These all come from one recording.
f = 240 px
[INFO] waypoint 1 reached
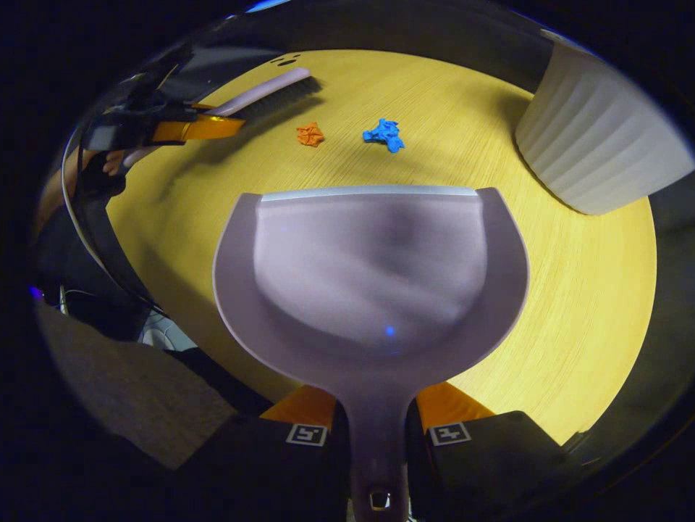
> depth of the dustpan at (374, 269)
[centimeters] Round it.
17
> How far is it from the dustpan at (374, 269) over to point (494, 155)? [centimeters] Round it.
22
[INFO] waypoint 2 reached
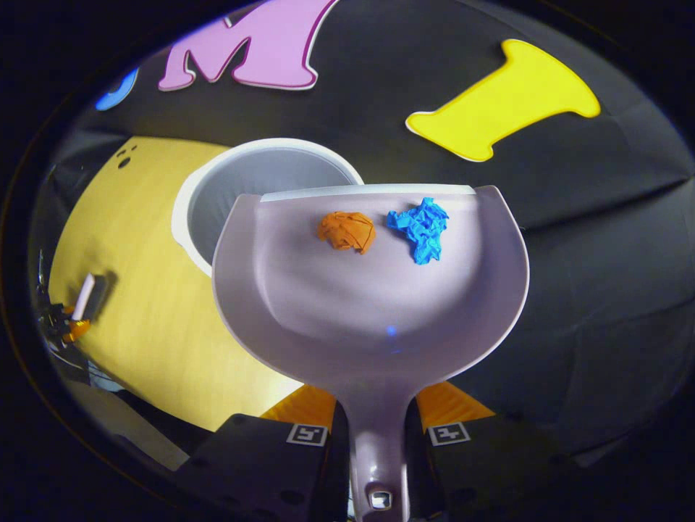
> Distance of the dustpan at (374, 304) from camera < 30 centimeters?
yes
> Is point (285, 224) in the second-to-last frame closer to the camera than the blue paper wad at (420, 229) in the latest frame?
no
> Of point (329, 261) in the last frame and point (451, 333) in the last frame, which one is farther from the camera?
point (329, 261) in the last frame
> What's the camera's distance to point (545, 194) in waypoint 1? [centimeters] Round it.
19
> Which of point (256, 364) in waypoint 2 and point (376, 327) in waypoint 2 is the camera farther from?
point (256, 364) in waypoint 2
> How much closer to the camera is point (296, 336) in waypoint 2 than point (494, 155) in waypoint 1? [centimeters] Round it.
6
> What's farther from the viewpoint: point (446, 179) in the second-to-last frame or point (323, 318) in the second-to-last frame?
point (446, 179) in the second-to-last frame
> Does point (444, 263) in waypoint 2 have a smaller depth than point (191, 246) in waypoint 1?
yes
